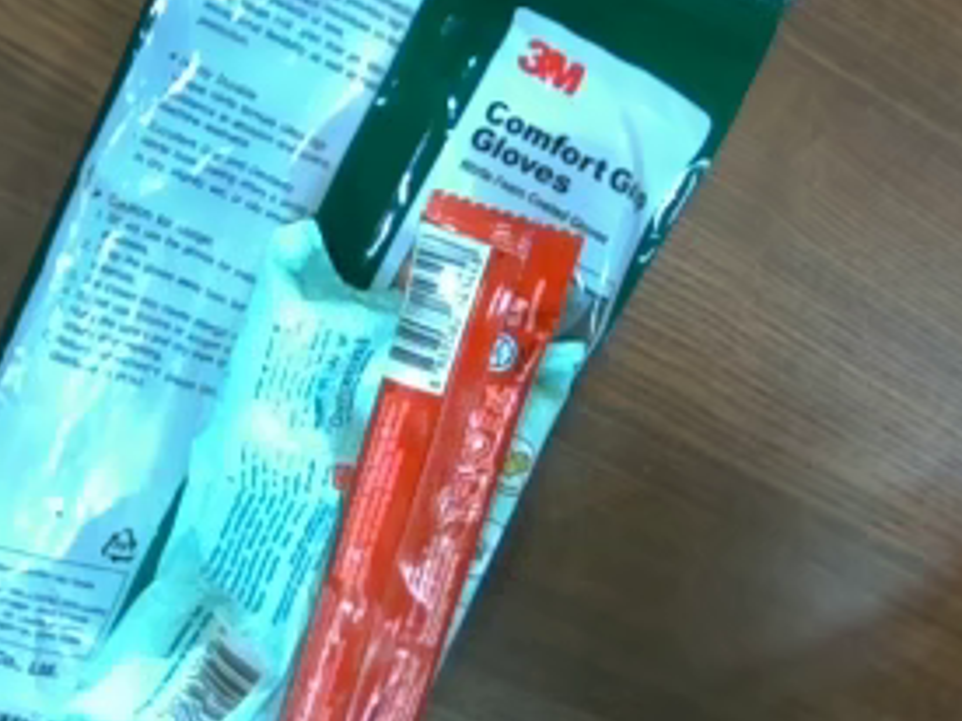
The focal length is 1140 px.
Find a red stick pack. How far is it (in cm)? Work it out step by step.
Location: (494, 260)
Edges: (359, 474), (485, 516)
Size in pixels = sqrt((485 - 359)^2 + (516 - 474)^2) = 133 px
True size ≈ 2.7 cm
Distance from the camera = focal length * true size / size in pixels = 1140 * 2.7 / 133 = 23.1 cm
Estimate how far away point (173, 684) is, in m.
0.236
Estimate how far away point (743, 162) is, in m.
0.296
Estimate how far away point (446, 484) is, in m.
0.231
